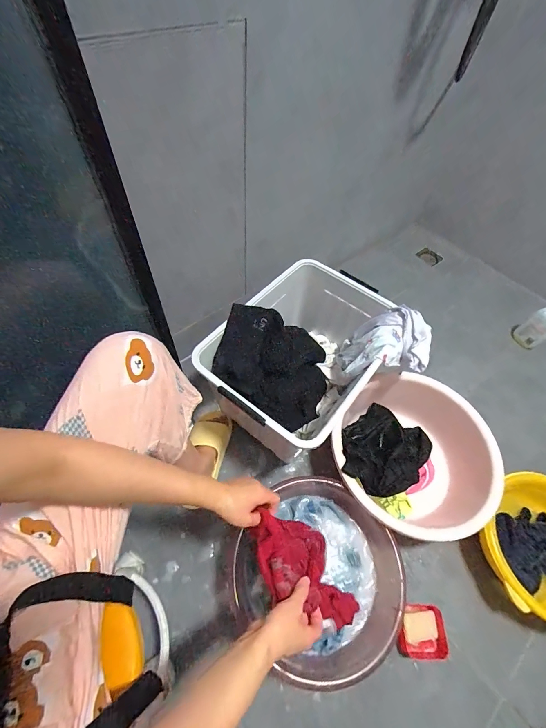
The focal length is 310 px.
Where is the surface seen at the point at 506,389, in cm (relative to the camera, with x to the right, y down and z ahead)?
(78.8, 8.7, 106.0)

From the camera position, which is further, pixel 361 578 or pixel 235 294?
pixel 235 294

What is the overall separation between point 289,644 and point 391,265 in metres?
1.306

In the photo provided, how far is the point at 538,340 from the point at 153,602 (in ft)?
4.392

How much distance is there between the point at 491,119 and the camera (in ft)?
3.273

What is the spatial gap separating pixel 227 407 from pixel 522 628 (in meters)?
0.798

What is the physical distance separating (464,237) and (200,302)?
1.076m

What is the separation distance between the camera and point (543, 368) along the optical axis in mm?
1065

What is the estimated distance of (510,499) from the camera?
0.803 m

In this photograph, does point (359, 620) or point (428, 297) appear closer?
point (359, 620)

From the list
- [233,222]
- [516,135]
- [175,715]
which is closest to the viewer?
[175,715]

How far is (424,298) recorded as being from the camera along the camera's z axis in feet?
4.237

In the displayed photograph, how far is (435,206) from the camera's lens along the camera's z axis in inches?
48.59

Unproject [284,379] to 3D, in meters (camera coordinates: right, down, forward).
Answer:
(0.030, 0.041, 0.823)

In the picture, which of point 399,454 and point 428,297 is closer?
point 399,454

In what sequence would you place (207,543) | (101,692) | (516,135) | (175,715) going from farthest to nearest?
(516,135) → (207,543) → (101,692) → (175,715)

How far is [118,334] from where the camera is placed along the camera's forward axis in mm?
467

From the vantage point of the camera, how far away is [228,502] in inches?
18.82

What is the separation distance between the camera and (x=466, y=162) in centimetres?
110.8

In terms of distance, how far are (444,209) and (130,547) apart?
1518 millimetres

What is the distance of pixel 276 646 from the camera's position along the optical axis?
39.5 centimetres

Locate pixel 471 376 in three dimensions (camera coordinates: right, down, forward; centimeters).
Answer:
(70.4, 4.3, 111.9)

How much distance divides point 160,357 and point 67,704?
1.314ft
